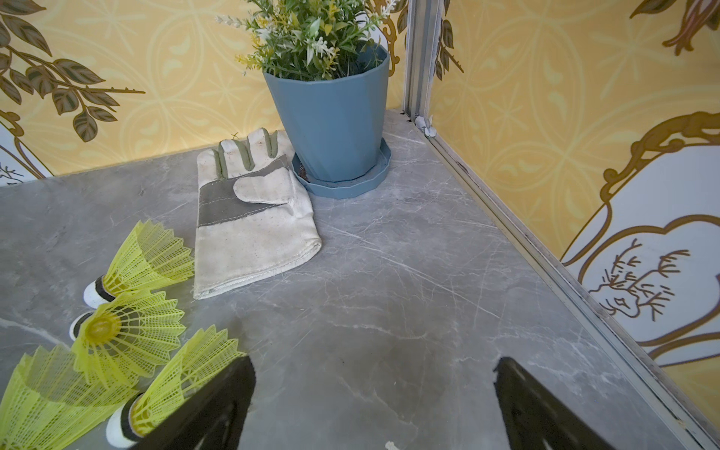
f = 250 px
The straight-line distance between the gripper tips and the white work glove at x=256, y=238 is 0.23 metres.
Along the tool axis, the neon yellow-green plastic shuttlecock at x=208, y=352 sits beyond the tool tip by 0.06 metres.
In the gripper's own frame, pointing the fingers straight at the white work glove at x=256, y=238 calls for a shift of 0.13 metres left and 0.05 metres down.
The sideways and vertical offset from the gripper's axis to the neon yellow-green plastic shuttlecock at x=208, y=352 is 0.12 metres left and 0.07 metres down.
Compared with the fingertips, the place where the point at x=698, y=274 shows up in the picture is higher.
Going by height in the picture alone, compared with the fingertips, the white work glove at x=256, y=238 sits higher.
